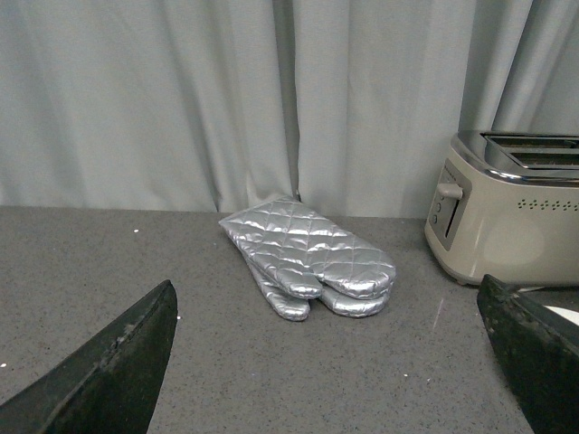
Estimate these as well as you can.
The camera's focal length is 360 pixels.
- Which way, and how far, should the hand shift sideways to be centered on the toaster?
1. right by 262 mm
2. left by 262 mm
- 1.
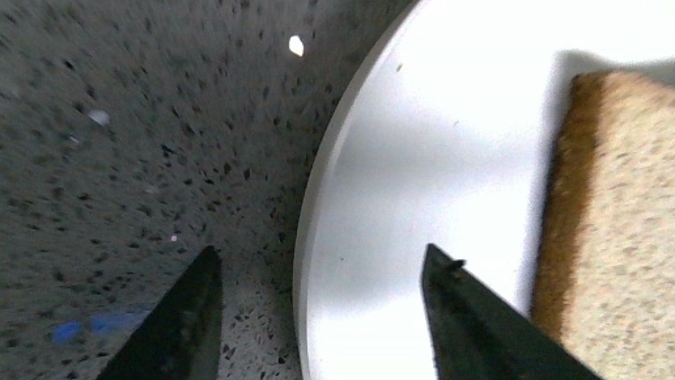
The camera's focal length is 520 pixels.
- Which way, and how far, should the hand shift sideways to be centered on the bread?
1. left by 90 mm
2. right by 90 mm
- 2.
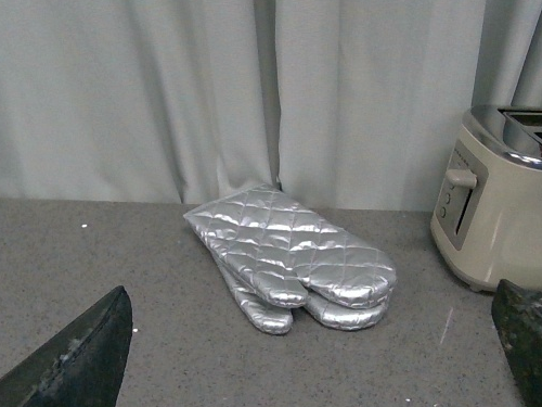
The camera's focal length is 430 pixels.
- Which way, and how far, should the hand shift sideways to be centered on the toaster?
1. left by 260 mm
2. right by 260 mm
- 2.
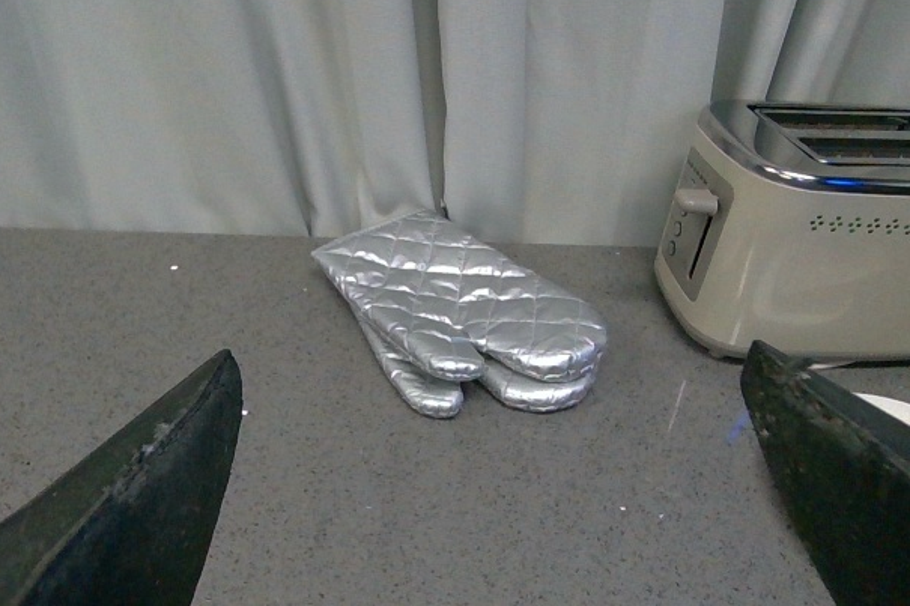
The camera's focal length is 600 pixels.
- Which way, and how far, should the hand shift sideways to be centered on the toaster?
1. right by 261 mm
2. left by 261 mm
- 1.
